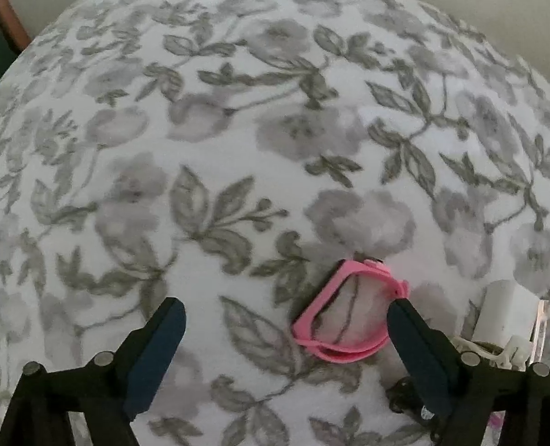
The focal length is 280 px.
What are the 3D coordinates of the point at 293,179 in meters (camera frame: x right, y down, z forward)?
(0.011, -0.027, 0.175)

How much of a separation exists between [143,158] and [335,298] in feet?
0.53

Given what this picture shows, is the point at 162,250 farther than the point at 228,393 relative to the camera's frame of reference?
Yes

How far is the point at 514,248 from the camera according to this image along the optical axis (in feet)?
0.50

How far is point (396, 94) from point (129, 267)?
9.19 inches

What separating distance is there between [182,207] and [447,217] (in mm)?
173

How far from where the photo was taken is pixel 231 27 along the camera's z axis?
23.0 cm

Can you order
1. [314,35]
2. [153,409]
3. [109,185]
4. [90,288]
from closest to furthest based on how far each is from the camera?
[153,409]
[90,288]
[109,185]
[314,35]

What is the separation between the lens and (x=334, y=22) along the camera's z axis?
0.23 m

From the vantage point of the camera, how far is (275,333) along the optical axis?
14.8cm

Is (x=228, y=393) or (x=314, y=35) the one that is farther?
(x=314, y=35)

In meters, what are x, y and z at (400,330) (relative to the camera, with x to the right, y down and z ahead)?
(0.046, 0.040, 0.091)

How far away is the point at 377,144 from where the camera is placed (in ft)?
0.59

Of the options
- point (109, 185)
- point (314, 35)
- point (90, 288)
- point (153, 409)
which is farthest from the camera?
point (314, 35)

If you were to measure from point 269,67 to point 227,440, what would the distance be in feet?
0.88

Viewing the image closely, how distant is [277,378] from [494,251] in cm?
16.7

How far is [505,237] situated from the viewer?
0.15 meters

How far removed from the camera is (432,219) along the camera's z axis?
0.16 meters

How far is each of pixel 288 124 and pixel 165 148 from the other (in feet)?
0.29

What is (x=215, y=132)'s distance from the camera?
18.8 centimetres

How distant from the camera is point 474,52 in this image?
214mm

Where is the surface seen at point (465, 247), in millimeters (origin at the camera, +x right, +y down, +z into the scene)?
(126, 16, 156)

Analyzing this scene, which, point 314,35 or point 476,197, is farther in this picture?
point 314,35
